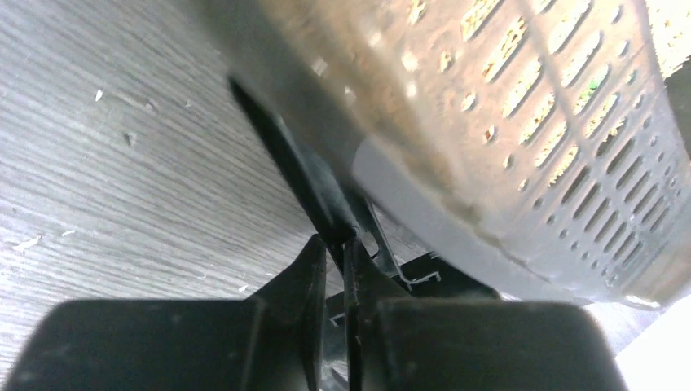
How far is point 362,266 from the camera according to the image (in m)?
0.105

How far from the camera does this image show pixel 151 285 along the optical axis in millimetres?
141

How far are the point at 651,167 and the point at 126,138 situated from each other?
0.162m

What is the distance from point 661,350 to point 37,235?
62.8cm

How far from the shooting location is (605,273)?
4.85 inches

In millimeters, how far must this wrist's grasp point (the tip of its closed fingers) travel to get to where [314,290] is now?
62

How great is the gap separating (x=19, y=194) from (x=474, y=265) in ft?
0.472

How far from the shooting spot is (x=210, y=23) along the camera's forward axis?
0.345ft

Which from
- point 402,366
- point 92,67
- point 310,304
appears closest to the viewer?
point 402,366

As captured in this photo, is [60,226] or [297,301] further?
[60,226]

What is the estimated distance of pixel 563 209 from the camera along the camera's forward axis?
0.326 feet

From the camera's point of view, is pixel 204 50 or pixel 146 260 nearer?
pixel 204 50

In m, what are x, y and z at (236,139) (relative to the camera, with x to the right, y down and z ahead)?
(-0.038, -0.022, 0.126)

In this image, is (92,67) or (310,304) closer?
(310,304)

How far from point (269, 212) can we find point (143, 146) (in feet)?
0.171

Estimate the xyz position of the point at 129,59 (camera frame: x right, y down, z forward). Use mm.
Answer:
(-62, -41, 102)

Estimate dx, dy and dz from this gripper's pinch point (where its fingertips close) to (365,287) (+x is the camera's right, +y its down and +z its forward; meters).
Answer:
(0.009, 0.004, -0.061)

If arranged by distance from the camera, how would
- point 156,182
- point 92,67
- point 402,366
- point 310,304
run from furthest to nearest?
point 156,182 > point 92,67 > point 310,304 > point 402,366

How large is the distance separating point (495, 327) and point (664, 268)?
143mm

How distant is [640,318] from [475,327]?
1.715 feet

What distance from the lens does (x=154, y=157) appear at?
0.118m

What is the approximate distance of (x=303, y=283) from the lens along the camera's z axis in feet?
0.302

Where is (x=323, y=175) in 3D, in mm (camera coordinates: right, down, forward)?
(-7, -9, 131)

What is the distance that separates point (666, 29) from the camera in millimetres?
160

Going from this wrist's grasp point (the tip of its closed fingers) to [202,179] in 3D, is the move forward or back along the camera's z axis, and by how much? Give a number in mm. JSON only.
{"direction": "back", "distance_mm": 21}

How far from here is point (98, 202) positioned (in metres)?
0.118

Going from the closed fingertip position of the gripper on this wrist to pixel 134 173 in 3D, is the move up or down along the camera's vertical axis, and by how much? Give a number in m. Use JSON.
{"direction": "up", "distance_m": 0.027}
